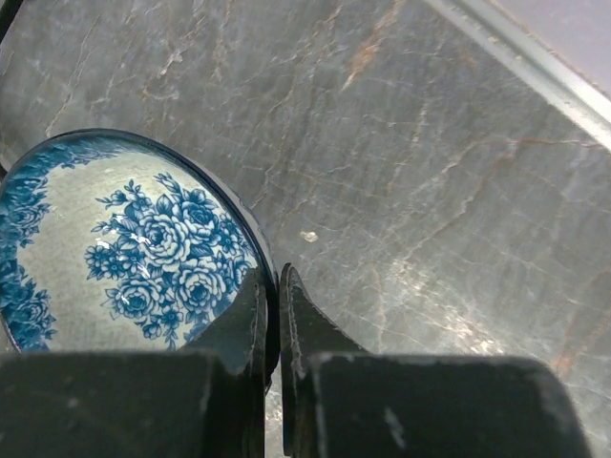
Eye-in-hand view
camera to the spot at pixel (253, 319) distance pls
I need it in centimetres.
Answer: Somewhere near 9.5cm.
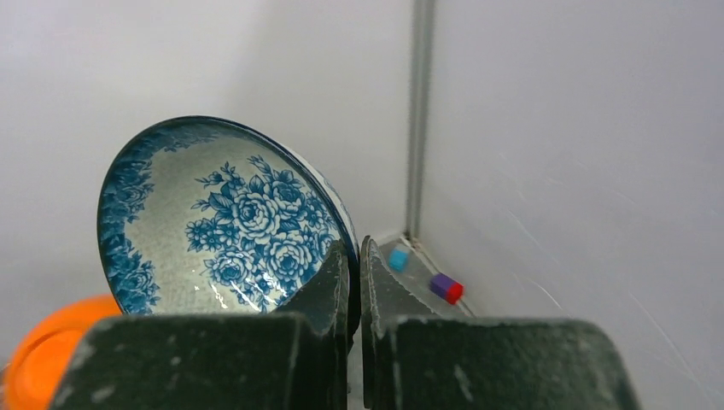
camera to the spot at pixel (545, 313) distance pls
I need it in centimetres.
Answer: Somewhere near 55.2cm.
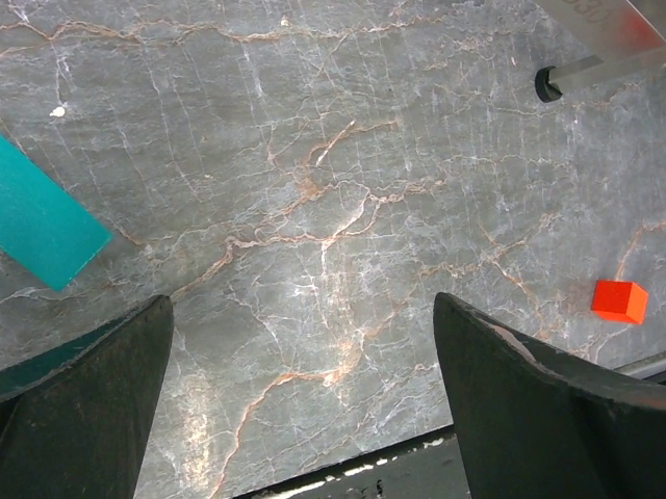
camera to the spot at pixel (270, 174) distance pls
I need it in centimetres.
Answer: Somewhere near 20.1cm.
